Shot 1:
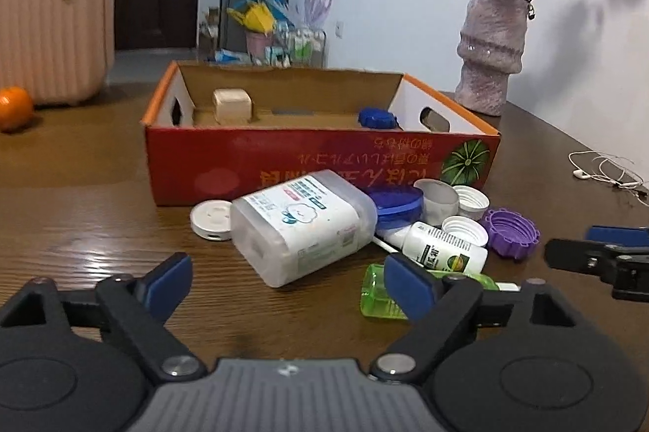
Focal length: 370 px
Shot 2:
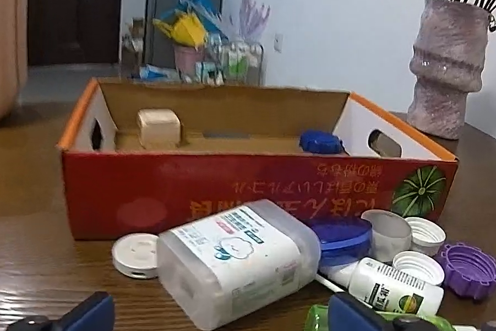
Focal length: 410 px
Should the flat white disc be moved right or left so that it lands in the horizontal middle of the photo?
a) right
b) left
a) right
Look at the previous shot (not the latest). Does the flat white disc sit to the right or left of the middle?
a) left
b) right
a) left
